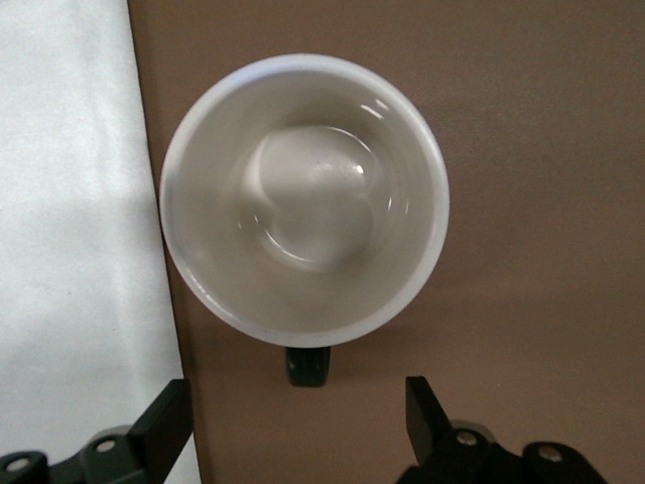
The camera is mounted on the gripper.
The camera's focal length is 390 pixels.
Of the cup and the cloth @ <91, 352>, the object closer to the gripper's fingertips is the cup.
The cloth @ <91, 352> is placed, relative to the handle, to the left in this shot.
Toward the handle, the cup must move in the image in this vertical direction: down.
